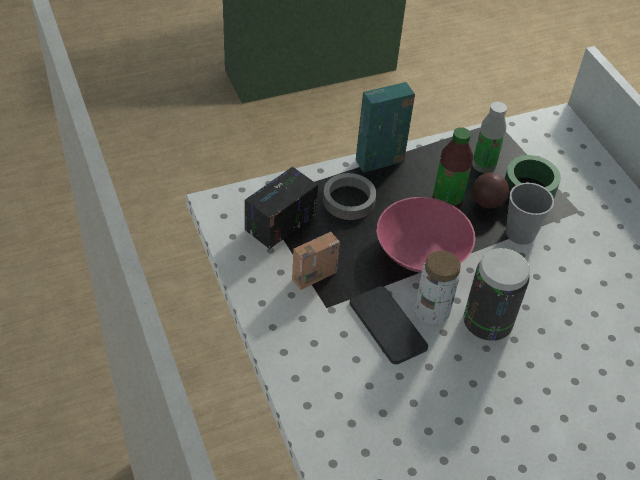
The real-world distance between the jar at <437, 287> and the box at <280, 207> is approximately 0.31 meters.
Weighing the point at <240, 170> against the jar at <437, 287> for camera distance, the nearer is the jar at <437, 287>.
In this image, the depth of the box at <280, 207> is roughly 1.62 meters.
The point at <230, 316> appears at a camera distance of 2.71 meters.
